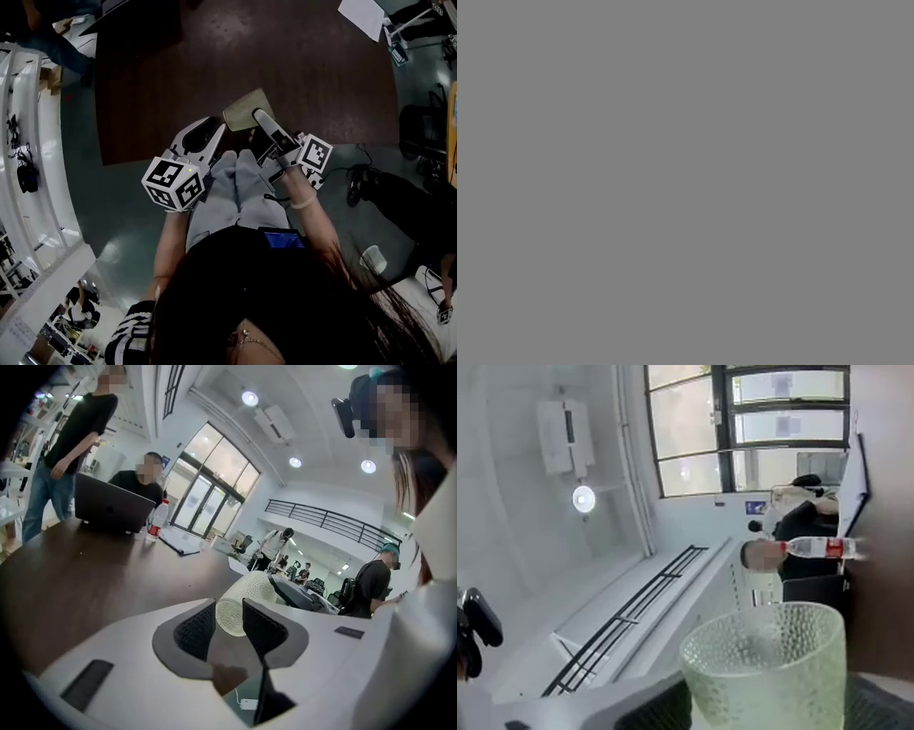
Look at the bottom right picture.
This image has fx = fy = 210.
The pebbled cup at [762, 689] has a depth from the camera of 0.2 feet.
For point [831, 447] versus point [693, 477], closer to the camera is point [831, 447].
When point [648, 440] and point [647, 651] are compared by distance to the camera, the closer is point [647, 651].
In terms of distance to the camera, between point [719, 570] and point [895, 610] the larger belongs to point [719, 570].
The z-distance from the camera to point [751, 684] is 0.2 feet.
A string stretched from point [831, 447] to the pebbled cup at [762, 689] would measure 14.0 feet.
